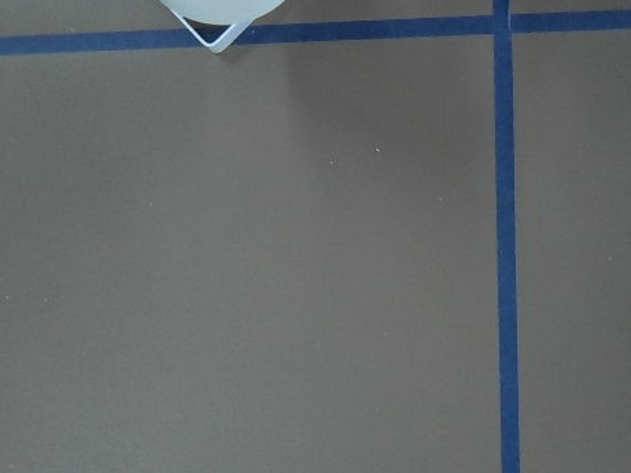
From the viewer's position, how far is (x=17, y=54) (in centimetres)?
36.0

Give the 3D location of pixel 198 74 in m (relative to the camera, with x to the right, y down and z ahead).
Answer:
(-0.063, -0.087, 0.349)

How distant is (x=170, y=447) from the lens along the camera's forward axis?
1.185 ft

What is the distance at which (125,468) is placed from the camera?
364 millimetres

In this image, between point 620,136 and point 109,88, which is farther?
point 109,88

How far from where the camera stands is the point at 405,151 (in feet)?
1.11

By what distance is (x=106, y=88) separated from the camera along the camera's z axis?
355 millimetres

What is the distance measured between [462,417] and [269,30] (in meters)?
0.23

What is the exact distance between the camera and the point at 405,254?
1.120 feet

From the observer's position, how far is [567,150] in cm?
32.9

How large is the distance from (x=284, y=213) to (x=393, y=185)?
0.06 metres

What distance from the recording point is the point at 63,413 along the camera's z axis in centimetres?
36.7

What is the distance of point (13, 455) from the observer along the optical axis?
37.2cm

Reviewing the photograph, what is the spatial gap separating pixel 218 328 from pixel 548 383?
182mm

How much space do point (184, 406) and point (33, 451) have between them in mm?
91

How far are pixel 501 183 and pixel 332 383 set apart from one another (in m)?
0.14

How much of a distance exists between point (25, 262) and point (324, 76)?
0.19 meters

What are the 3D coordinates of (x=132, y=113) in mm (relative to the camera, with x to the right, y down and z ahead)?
(-99, -67, 354)

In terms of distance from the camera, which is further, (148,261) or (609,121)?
(148,261)

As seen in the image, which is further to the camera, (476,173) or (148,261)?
(148,261)

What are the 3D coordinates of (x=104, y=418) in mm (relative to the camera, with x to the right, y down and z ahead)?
(-117, 102, 364)
